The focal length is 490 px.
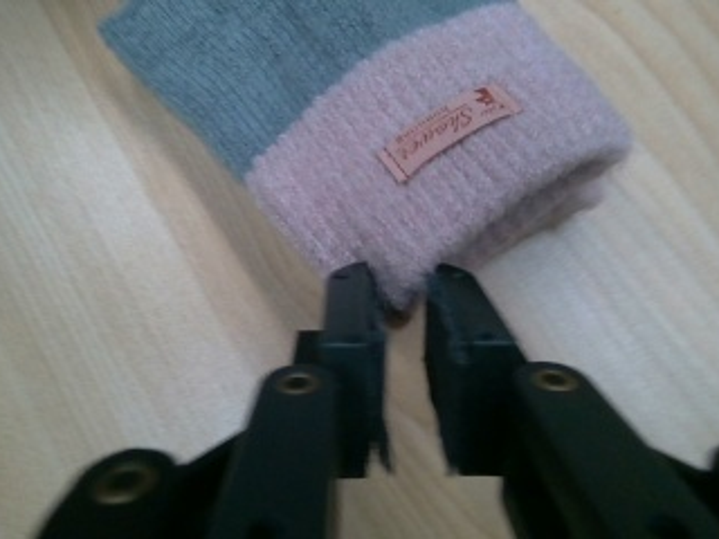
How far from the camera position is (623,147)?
0.11 metres

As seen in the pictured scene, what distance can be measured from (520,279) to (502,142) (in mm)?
49

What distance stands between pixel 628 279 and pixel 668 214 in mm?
24

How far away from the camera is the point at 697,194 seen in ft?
0.48

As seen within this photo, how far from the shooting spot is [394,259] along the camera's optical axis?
91 millimetres

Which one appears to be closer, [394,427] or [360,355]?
[360,355]

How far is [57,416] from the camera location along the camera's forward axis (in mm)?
135

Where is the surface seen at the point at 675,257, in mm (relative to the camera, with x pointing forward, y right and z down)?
(143, 93, -4)

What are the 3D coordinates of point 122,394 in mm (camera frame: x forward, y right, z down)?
(136, -66, 35)

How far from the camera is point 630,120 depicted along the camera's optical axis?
15.0 centimetres

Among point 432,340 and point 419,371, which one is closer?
point 432,340

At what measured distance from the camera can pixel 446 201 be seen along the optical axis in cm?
10.6

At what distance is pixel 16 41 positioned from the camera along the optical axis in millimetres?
155

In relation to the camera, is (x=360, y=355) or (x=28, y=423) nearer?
(x=360, y=355)

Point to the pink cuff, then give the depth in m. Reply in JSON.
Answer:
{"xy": [466, 158], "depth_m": 0.107}

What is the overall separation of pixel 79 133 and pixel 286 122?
0.07 meters

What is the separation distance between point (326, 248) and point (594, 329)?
85 mm

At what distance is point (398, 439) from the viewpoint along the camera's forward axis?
133 mm
